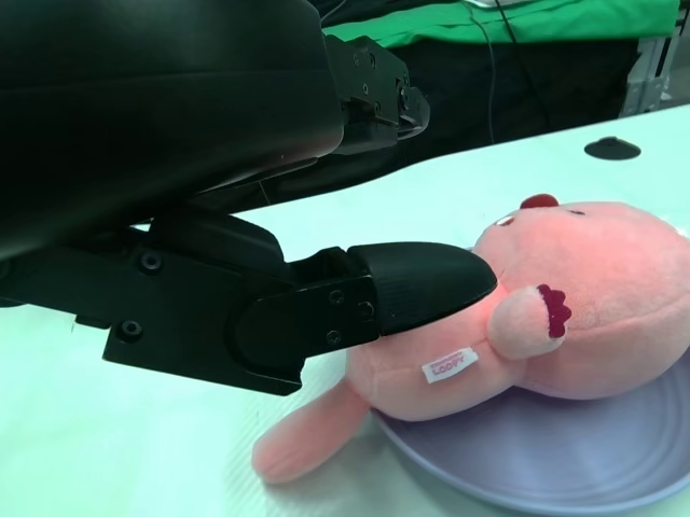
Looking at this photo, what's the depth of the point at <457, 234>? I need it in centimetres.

around 43.3 centimetres

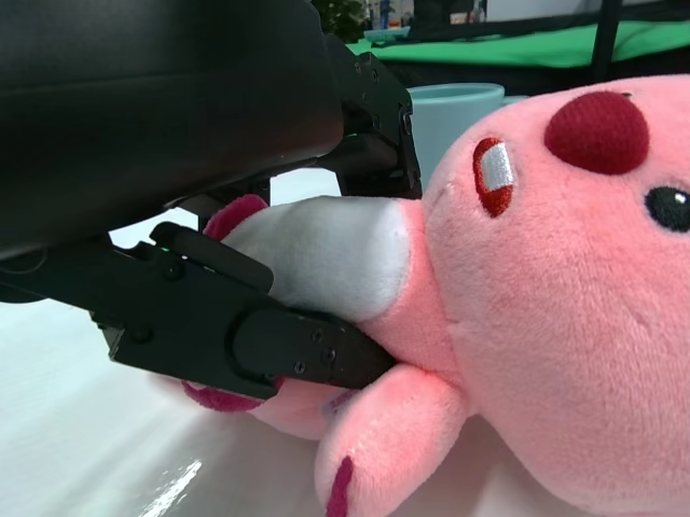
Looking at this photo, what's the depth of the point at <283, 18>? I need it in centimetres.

around 7.5 centimetres

